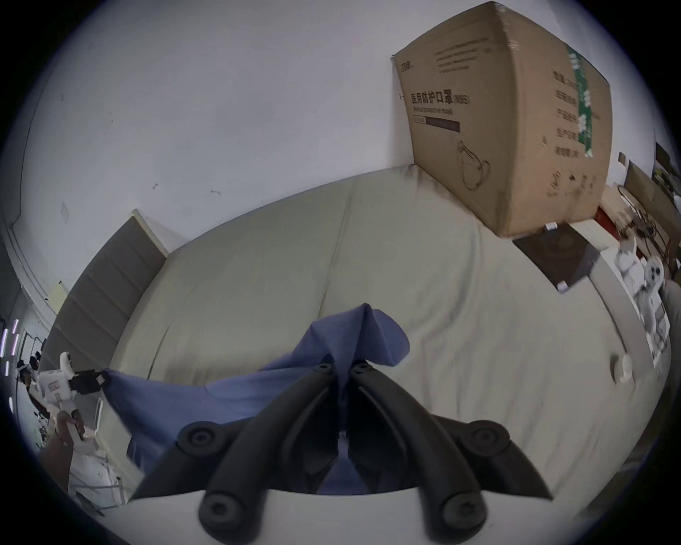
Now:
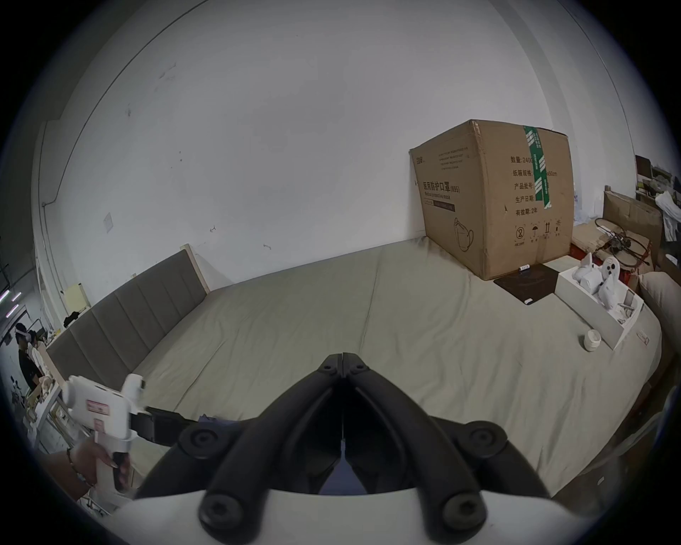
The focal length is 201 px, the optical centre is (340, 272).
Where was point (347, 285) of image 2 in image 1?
[304, 236]
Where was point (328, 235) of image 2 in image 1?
[286, 166]
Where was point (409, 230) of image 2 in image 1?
[391, 156]
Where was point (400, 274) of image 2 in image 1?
[379, 218]
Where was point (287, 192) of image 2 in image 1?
[230, 122]
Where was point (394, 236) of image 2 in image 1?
[372, 164]
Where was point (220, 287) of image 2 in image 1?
[177, 248]
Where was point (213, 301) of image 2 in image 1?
[171, 265]
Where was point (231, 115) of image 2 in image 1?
[159, 54]
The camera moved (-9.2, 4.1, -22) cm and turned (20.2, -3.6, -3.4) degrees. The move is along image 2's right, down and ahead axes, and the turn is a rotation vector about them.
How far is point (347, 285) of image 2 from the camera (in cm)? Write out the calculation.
Same point in image 1: (304, 236)
Lens distortion: small
With the camera's turn undone = (304, 236) rotated by (-20.2, 3.6, 3.4) degrees = (317, 306)
Shift in x = 317 − 347 = -30 px
Pixels from centre = 317 − 340 = -23 px
Depth = (focal length × move right − pixels from centre × move ahead) / shift = (201 × (-9.2) − (-23) × (-22)) / (-30) = (-1849.2 − 506) / (-30) = -2355.2 / (-30) = 78.5 cm
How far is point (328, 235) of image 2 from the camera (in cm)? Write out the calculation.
Same point in image 1: (286, 166)
Lens distortion: too large to triangulate
Estimated depth ≈ 112.3 cm
